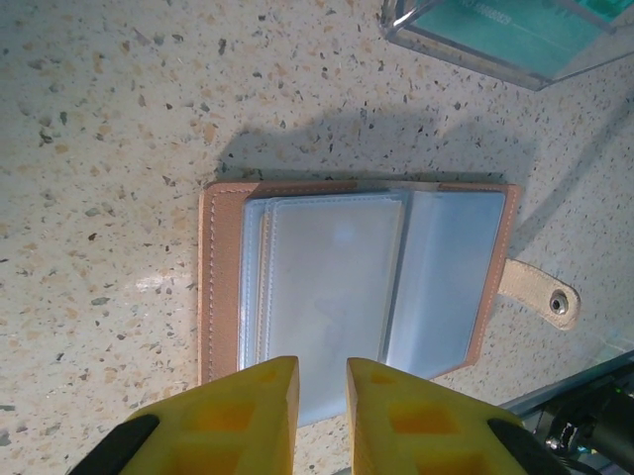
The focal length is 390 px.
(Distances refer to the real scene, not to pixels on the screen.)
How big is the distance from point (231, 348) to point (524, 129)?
17.6 centimetres

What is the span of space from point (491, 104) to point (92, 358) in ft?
0.620

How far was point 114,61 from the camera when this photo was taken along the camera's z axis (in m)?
0.098

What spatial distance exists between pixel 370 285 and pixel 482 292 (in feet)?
0.264

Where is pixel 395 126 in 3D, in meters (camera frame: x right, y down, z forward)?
(0.031, -0.044, 0.151)

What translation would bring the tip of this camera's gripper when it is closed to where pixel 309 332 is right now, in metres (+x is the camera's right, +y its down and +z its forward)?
(-0.004, 0.002, 0.052)

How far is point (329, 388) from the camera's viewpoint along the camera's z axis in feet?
0.522

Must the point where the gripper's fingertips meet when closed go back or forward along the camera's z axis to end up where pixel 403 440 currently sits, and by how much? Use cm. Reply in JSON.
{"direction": "back", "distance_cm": 3.5}

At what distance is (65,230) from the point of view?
0.103 meters

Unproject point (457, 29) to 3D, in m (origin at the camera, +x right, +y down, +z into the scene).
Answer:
(0.051, -0.076, 0.140)

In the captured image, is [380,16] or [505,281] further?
[505,281]

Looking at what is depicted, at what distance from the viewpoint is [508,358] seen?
0.263 metres

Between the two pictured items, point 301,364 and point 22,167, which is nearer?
point 22,167

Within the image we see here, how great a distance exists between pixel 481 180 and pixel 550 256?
102 mm

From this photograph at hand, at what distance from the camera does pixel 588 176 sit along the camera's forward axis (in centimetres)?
24.6

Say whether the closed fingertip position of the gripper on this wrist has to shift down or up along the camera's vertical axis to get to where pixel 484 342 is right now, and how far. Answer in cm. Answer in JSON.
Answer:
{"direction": "down", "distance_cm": 3.2}

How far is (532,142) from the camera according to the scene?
0.202 meters

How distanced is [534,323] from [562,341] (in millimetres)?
61

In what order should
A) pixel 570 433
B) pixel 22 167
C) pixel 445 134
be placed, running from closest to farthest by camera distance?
pixel 22 167 → pixel 445 134 → pixel 570 433

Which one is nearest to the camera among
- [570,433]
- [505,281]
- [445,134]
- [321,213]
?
[321,213]

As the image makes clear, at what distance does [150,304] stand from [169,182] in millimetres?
39

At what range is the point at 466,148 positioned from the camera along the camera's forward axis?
176 millimetres

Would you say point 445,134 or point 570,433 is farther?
point 570,433

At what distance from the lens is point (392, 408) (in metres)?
0.069

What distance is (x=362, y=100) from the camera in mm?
140

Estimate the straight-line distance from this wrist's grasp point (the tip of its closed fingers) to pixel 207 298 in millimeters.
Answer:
53

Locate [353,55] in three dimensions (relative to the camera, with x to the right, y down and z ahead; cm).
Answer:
(1.2, -6.2, 13.2)
